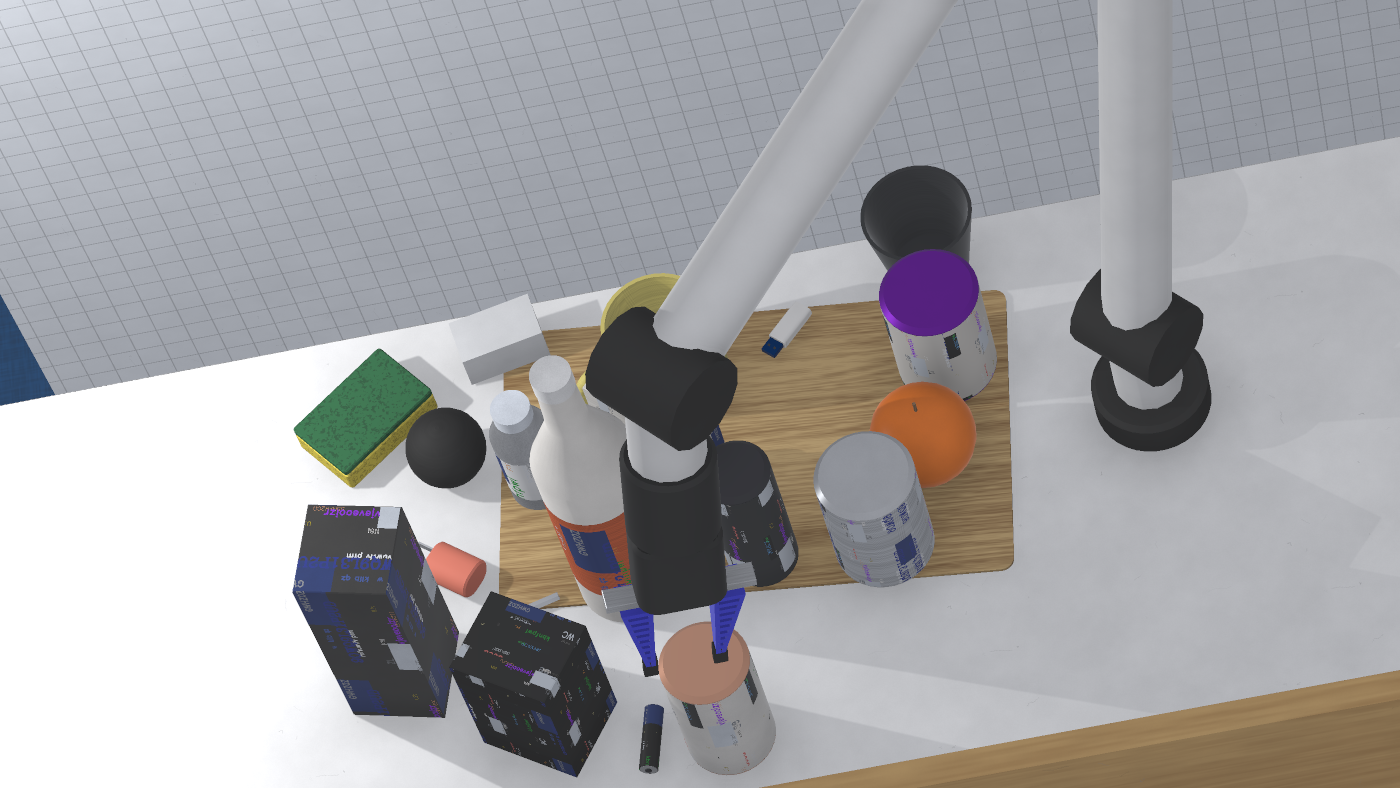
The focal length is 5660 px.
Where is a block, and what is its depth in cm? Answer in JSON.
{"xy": [499, 339], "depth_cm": 427.7}
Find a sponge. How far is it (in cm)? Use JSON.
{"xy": [364, 417], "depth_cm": 427.5}
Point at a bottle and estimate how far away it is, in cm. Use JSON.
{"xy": [581, 481], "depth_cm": 400.6}
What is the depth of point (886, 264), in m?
4.228
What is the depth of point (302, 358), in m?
4.344
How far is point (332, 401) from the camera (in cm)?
428.7
